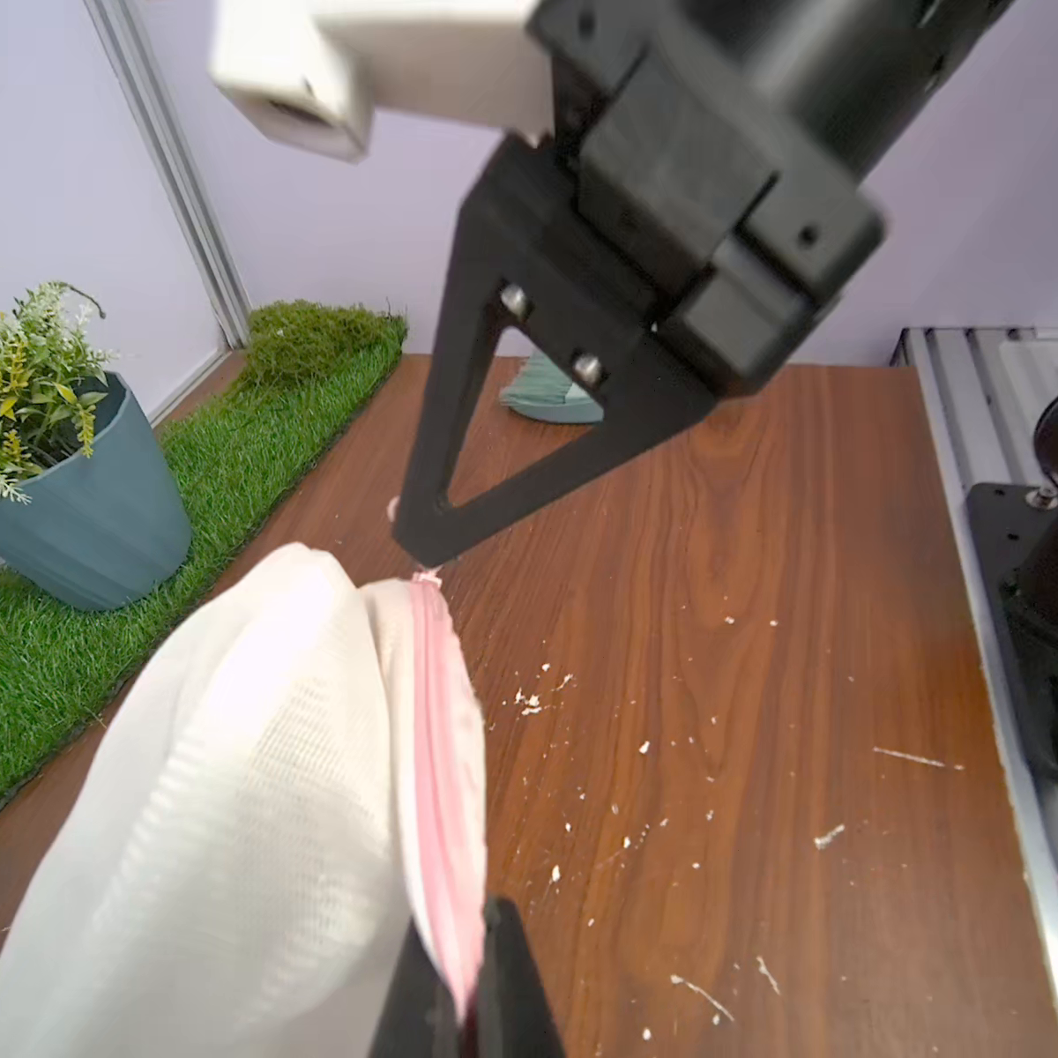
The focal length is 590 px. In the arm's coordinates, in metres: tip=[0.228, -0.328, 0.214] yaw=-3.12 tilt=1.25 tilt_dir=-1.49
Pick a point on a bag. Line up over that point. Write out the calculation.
Bag: at (255, 778)
Spot straight below the gripper: (461, 913)
Error right in the picture ≈ -0.032 m
Error up in the picture ≈ 0.017 m
Picture right, in the arm's axes = (cos(yaw), sin(yaw)) = (cos(-3.12), sin(-3.12)) = (-1.000, -0.022)
Picture up, in the arm's axes = (-sin(yaw), cos(yaw)) = (0.022, -1.000)
Move = error right · picture right + error up · picture up = -0.032 · (-1.000, -0.022) + 0.017 · (0.022, -1.000) = (0.032, -0.016) m
New position = tip + move = (0.228, -0.328) + (0.032, -0.016) = (0.260, -0.344) m
Distance to move = √(0.032² + (-0.016)²) = 0.036 m
Lined up already (within 0.02 m)? 0.036 ≥ 0.02, so no
